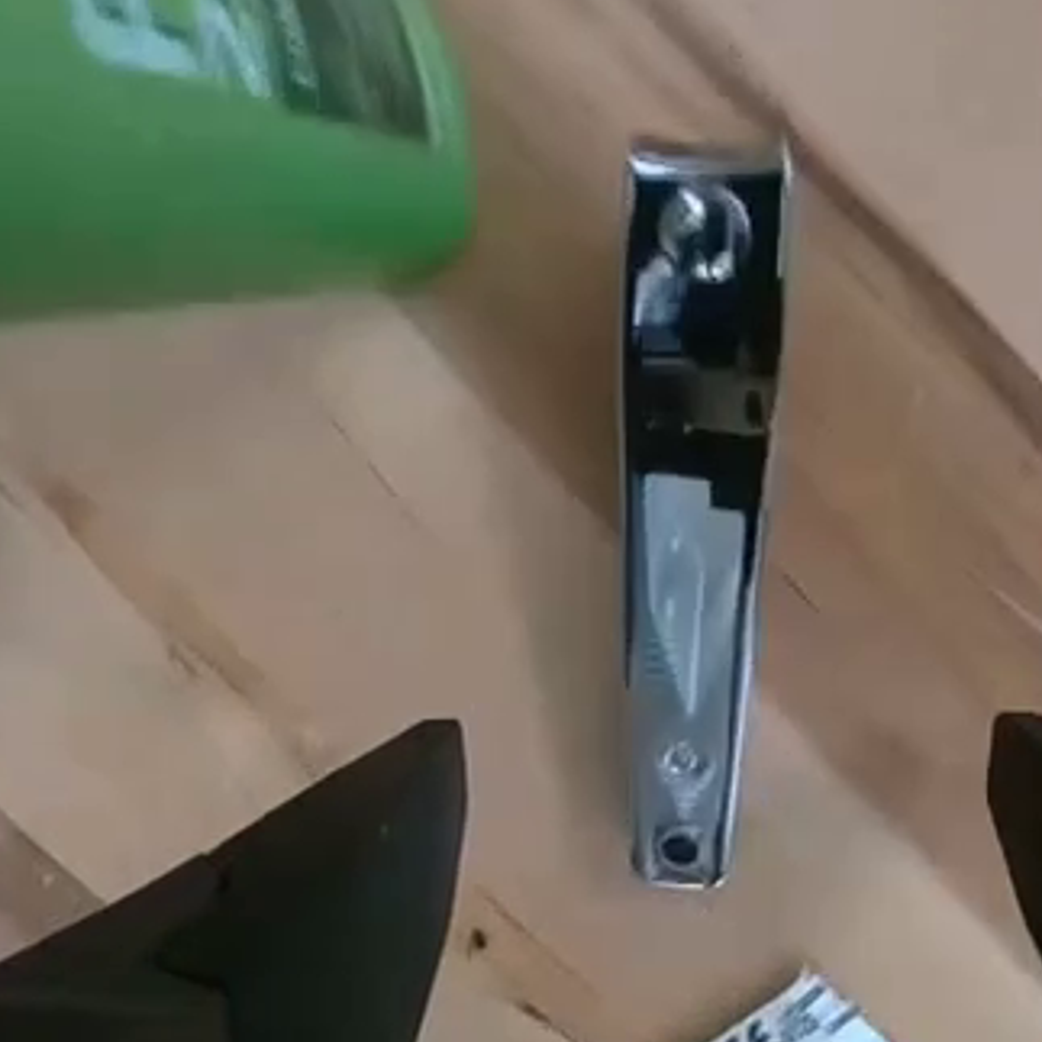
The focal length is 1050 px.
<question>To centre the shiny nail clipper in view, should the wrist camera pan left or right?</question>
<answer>right</answer>
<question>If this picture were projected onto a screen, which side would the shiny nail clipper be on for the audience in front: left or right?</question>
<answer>right</answer>
